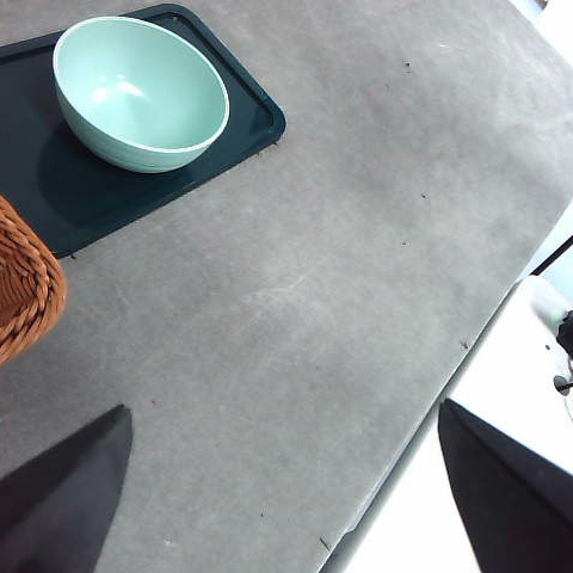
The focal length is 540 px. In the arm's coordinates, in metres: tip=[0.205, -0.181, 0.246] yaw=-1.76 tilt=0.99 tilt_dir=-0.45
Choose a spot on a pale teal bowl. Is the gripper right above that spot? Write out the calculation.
Pale teal bowl: at (141, 96)
Spot straight below the gripper: (137, 551)
Error right in the picture ≈ -0.050 m
Error up in the picture ≈ 0.330 m
Picture right, in the arm's axes = (cos(yaw), sin(yaw)) = (cos(-1.76), sin(-1.76)) = (-0.188, -0.982)
Picture up, in the arm's axes = (-sin(yaw), cos(yaw)) = (0.982, -0.188)
Move = error right × picture right + error up × picture up = -0.050 × (-0.188, -0.982) + 0.330 × (0.982, -0.188) = (0.333, -0.013) m
New position = tip + move = (0.205, -0.181) + (0.333, -0.013) = (0.538, -0.194) m
Distance to move = √(0.333² + (-0.013)²) = 0.333 m
Lined up (within 0.02 m)? 0.333 ≥ 0.02, so no
